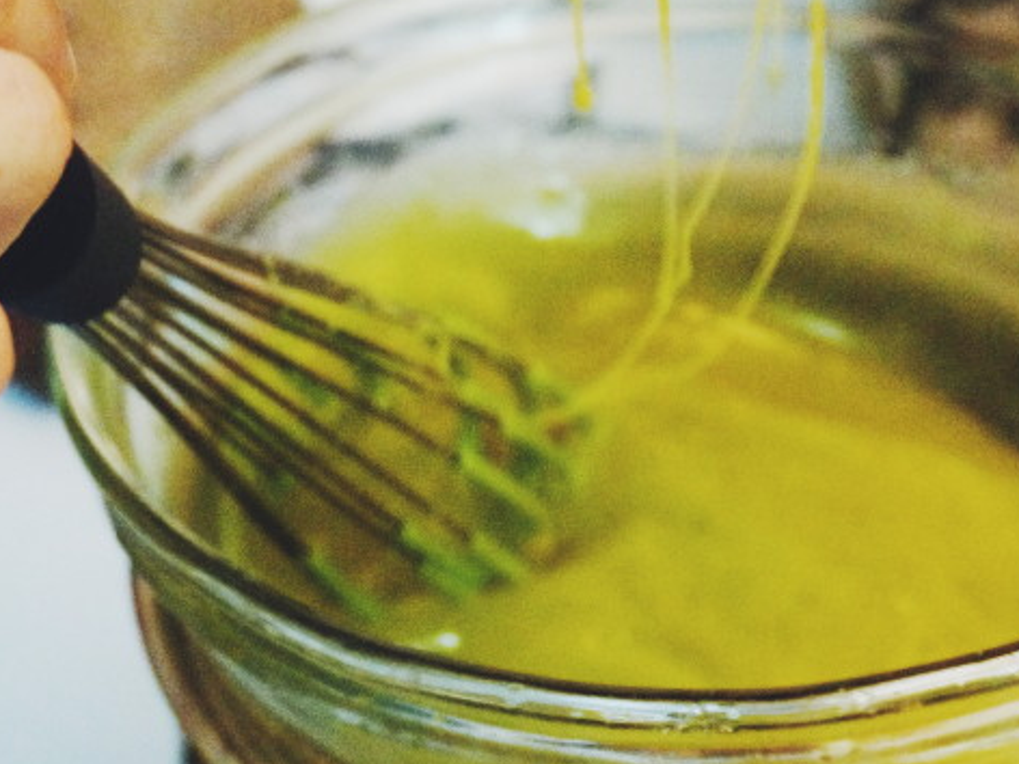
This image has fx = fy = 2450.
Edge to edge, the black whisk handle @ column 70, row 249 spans 1.0 inches.
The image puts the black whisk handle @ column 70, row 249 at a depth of 16.0 inches.
